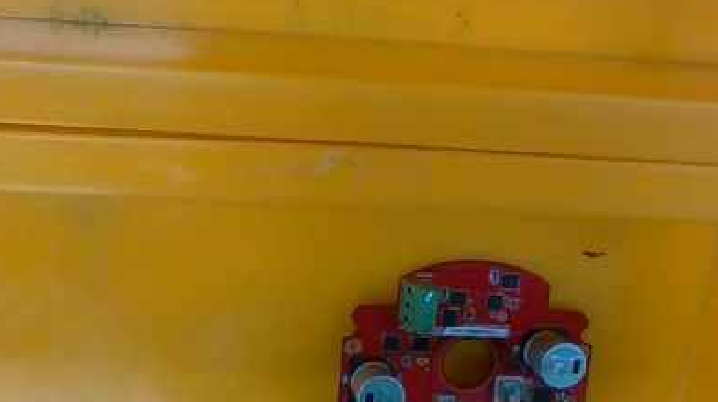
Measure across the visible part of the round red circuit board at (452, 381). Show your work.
Actual size ≈ 9.1 cm
Edge pixels: (341, 375), (587, 389)
Apparent size = √((587 − 341)² + (389 − 375)²) = 246 px
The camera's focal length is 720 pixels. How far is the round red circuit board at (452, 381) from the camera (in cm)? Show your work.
Depth = focal length × actual size ÷ apparent size = 720 × 9.1 ÷ 246 = 26.6 cm
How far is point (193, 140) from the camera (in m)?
0.170
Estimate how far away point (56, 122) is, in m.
0.167
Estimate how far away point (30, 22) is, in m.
0.222
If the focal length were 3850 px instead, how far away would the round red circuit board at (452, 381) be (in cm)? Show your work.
Depth = focal length × actual size ÷ apparent size = 3850 × 9.1 ÷ 246 = 142.4 cm
